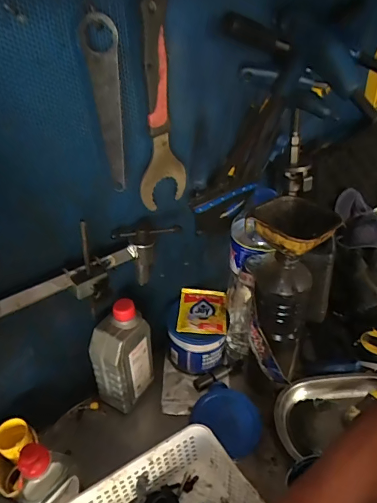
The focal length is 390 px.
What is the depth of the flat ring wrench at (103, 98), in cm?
42.9
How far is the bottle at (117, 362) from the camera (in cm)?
57.8
